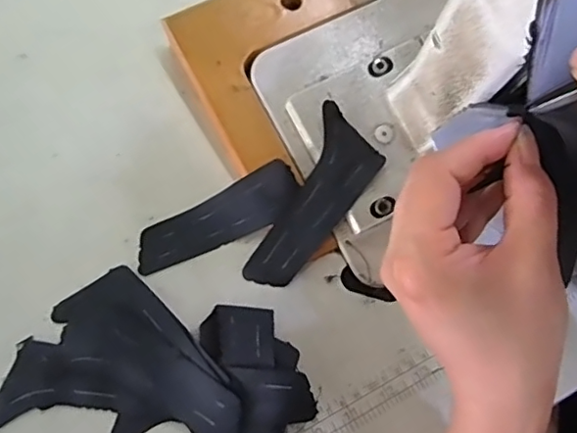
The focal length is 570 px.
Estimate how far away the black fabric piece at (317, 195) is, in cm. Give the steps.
Edge pixels: (337, 105), (251, 281)
True size: about 12.7 cm
Apparent size = sqrt((337 - 251)^2 + (281 - 105)^2) = 196 px
Distance = focal length * true size / apparent size = 570 * 12.7 / 196 = 36.9 cm
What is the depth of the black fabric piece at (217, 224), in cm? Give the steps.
Edge pixels: (138, 264), (296, 180)
True size: about 11.6 cm
Apparent size = sqrt((296 - 138)^2 + (264 - 180)^2) = 179 px
Distance = focal length * true size / apparent size = 570 * 11.6 / 179 = 36.9 cm
